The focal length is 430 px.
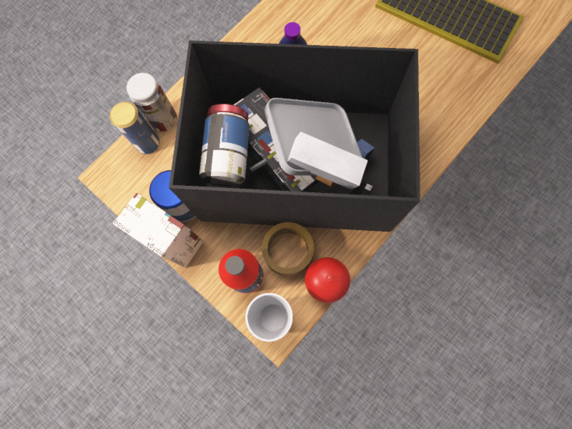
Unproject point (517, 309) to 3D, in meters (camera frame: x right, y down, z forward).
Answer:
(0.904, 0.373, 1.670)

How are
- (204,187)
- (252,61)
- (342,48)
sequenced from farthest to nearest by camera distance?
1. (252,61)
2. (342,48)
3. (204,187)

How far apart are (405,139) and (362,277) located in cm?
105.8

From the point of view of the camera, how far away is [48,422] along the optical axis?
5.309 ft

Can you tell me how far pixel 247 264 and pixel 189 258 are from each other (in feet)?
0.56

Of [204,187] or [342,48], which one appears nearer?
[204,187]

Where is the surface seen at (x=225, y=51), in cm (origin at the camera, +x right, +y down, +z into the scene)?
(-10.4, -27.9, 73.2)

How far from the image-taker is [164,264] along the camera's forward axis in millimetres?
1755

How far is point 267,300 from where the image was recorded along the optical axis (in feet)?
2.54

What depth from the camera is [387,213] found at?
0.71 m

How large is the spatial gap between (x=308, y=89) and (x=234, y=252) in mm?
351

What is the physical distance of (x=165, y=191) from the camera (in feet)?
2.52

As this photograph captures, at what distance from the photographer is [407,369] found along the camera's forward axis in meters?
1.63

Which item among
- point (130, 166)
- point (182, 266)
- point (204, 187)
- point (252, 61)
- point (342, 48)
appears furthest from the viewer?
point (130, 166)

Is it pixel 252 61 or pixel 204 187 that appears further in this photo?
pixel 252 61

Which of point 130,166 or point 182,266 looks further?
point 130,166

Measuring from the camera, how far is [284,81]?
31.97 inches

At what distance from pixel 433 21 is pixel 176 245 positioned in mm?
734

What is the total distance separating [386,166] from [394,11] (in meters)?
0.37

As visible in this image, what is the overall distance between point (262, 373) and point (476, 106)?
47.91 inches

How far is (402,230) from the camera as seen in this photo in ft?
5.78

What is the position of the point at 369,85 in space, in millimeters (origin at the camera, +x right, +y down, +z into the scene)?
(157, -243, 805)

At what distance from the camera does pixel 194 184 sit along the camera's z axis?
2.558 feet
